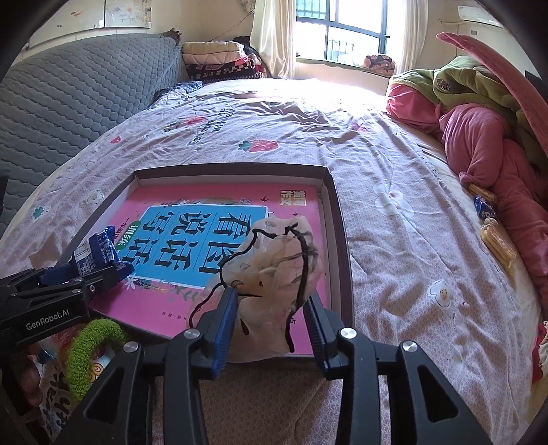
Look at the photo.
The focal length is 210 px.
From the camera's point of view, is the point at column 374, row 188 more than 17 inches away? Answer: Nope
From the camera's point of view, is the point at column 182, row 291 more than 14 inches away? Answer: Nope
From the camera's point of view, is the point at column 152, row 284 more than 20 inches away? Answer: Nope
